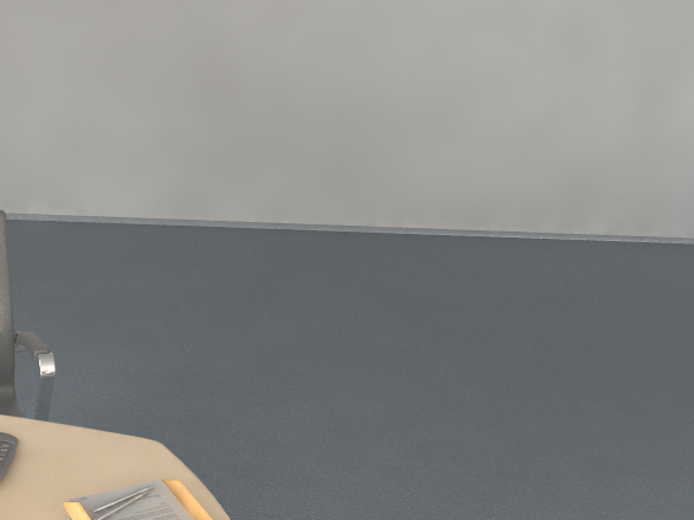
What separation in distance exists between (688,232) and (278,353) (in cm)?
356

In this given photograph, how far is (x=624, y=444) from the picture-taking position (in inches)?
172

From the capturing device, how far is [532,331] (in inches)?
213

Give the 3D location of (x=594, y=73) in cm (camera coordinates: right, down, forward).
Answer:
(153, -115, 664)

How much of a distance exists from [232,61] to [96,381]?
2.45 metres

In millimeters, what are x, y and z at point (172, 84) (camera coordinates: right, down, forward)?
(-1003, -1006, 6126)

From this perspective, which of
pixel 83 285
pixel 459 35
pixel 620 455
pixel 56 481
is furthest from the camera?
pixel 459 35

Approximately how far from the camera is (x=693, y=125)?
690 cm

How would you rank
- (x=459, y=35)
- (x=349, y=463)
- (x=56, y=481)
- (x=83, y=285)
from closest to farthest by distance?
1. (x=56, y=481)
2. (x=349, y=463)
3. (x=83, y=285)
4. (x=459, y=35)

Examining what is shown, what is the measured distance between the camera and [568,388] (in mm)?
4820

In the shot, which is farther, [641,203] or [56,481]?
[641,203]

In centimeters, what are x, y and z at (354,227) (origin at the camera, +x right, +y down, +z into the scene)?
(5, -20, 665)

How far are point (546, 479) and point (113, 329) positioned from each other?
2111 millimetres

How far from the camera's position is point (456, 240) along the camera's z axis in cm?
671

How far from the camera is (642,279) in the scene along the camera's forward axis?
251 inches

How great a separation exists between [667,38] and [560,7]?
75cm

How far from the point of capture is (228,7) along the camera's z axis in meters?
6.04

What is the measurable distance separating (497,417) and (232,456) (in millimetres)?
1204

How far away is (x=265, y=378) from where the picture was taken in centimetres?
459

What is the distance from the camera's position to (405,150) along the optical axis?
6561 millimetres

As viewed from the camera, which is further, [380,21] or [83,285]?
[380,21]

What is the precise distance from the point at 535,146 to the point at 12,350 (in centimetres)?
433

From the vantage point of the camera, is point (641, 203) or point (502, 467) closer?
point (502, 467)
